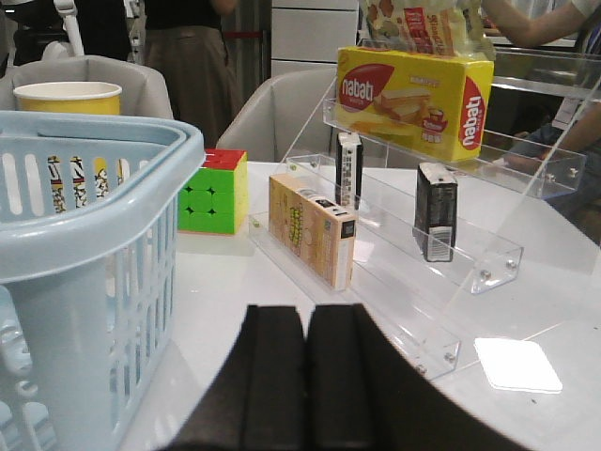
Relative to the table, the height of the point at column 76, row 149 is 0.162 m.
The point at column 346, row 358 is 0.207 m above the table.
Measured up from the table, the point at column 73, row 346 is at 0.115 m.
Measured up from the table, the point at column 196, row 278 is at 0.000 m.
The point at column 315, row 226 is 0.065 m above the table.
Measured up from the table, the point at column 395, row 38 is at 0.248 m.
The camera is 0.271 m above the table.
